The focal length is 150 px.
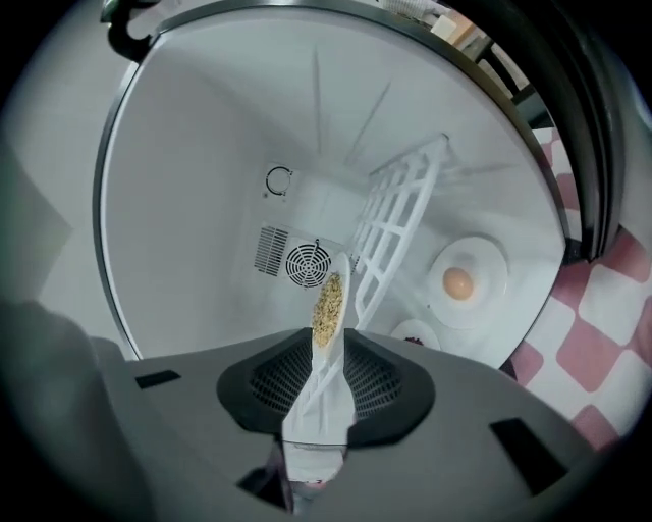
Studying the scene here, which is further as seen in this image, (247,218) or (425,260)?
(425,260)

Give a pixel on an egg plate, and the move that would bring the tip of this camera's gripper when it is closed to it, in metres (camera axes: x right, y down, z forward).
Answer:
(465, 283), offset (0.216, -0.012, 0.081)

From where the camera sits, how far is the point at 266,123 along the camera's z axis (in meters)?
0.129

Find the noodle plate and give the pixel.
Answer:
(326, 301)

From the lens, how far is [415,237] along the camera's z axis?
26.9cm

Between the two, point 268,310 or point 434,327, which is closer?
point 434,327

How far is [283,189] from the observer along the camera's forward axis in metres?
0.233

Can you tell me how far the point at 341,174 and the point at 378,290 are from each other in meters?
0.192

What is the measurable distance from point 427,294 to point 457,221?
153 mm

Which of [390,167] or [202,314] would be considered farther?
[202,314]

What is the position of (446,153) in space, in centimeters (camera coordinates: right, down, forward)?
(9.0, -7.8, 8.6)

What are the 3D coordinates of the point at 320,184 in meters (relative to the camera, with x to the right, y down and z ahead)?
(-0.011, -0.117, 0.233)

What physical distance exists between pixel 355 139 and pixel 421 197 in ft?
0.291

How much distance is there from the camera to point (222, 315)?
0.250 m

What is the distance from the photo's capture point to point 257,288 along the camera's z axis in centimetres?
28.3

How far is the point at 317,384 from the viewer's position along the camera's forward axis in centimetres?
14.7

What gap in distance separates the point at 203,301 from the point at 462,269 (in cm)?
40.0

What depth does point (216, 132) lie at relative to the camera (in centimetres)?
10.2

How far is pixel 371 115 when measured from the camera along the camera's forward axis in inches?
3.25
